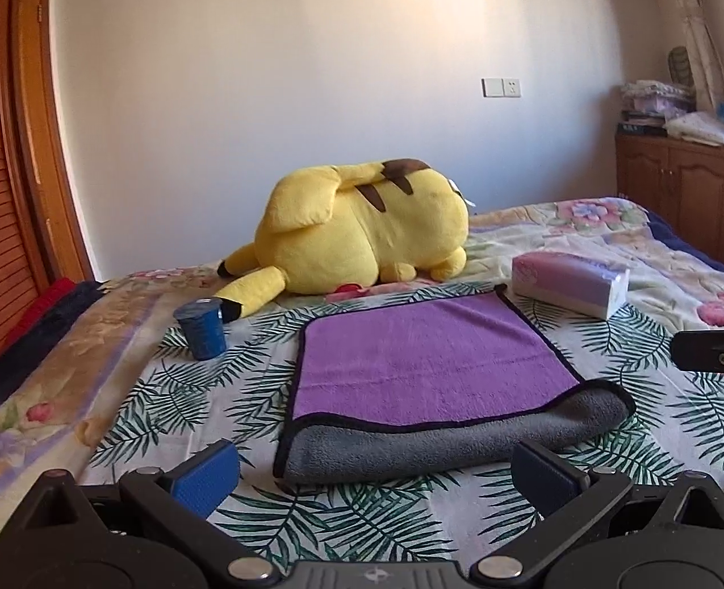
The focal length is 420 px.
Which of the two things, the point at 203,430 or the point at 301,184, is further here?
the point at 301,184

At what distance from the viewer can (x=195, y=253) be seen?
169.5 centimetres

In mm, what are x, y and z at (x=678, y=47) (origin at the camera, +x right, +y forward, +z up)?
(1440, 1302, 1232)

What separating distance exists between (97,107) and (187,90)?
427mm

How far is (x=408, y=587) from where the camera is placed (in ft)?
0.167

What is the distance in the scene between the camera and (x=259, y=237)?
0.696 m

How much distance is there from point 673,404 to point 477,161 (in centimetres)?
149.5

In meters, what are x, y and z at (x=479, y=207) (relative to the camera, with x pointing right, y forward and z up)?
(0.486, 1.703, 0.373)

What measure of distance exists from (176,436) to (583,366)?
0.411m

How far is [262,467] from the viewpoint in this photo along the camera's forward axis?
30.6cm

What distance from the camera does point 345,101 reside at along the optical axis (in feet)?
5.009

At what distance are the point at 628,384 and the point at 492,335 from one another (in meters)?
0.164

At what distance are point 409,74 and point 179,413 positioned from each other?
152.3 centimetres

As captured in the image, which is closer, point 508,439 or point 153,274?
point 508,439

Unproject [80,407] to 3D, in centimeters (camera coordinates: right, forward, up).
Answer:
(-36.1, 43.9, -13.1)

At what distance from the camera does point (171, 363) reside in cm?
50.2

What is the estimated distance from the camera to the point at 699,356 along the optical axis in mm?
138

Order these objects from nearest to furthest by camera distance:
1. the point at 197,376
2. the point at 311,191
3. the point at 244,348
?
the point at 197,376, the point at 244,348, the point at 311,191

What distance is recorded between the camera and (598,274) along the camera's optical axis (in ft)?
1.510

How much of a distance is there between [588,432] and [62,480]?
0.326m

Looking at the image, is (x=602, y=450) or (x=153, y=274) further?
(x=153, y=274)

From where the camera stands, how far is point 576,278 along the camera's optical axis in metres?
0.482

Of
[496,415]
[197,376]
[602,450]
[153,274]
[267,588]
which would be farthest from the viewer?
[153,274]
